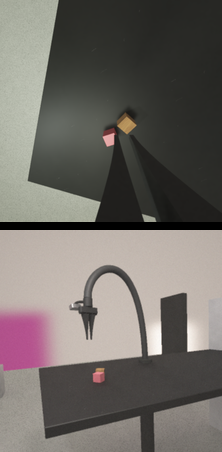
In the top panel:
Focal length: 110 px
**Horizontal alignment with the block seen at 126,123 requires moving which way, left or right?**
right

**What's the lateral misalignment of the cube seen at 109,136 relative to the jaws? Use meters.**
left: 0.018

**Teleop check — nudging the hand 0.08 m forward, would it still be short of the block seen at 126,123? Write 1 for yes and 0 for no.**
1

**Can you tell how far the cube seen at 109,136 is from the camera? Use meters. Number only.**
0.330

